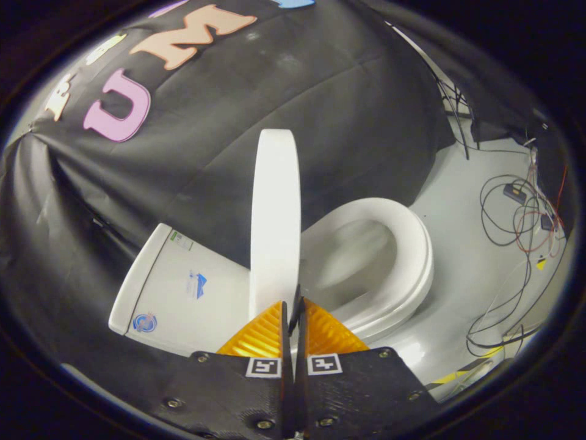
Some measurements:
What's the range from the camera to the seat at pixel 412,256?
approximately 30 centimetres
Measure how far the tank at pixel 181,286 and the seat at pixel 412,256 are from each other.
approximately 47 centimetres
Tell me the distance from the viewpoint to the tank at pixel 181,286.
approximately 38 centimetres
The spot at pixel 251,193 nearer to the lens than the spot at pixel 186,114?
no
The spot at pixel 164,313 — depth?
approximately 29 centimetres
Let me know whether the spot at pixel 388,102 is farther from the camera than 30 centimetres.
yes
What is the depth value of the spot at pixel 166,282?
approximately 35 centimetres
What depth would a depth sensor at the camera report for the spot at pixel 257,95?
approximately 51 centimetres
